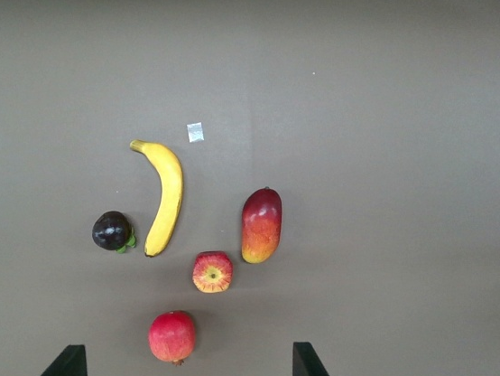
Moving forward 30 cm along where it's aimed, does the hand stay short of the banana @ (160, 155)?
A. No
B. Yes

B. Yes

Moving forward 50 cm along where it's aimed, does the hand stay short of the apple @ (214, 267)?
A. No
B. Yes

A. No

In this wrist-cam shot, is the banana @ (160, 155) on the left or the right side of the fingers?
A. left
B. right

A. left

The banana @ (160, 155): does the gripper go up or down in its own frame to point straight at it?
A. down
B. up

B. up

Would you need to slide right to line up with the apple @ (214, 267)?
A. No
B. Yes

B. Yes

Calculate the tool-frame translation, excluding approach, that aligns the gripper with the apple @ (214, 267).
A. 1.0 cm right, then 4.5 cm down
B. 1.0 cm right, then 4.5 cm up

A. 1.0 cm right, then 4.5 cm down

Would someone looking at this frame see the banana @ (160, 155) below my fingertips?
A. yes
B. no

B. no

